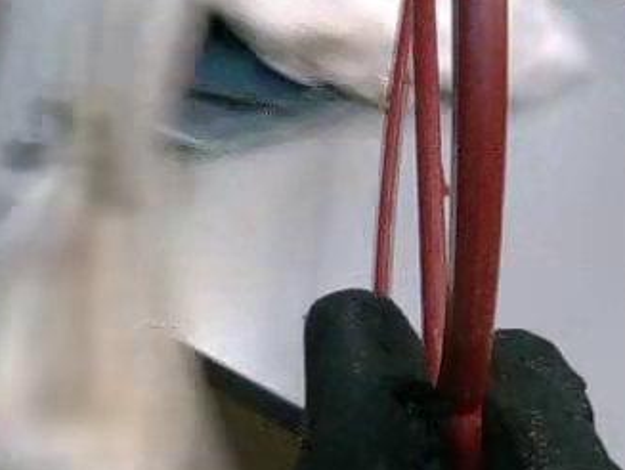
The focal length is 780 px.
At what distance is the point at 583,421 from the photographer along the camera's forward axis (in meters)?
0.069

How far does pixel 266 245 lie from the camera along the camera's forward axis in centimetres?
31.8

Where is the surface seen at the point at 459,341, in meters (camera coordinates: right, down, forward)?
(0.013, 0.010, 0.069)

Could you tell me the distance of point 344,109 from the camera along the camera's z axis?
0.422 metres

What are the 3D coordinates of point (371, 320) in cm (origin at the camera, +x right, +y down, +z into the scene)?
(0.7, 0.9, 8.5)

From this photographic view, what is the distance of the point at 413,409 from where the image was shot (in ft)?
0.222

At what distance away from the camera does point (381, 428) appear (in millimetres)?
65

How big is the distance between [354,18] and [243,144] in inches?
4.94

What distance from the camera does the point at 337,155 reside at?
38.5 centimetres

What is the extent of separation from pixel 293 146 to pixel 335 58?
9.8 centimetres

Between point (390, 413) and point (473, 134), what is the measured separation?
2.5cm

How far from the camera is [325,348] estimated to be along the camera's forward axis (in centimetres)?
8.1

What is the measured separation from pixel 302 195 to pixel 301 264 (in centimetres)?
5.2

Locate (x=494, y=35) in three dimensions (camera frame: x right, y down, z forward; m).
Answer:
(0.015, -0.016, 0.063)

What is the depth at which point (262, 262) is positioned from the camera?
30.9 cm

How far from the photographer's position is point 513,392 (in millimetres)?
71
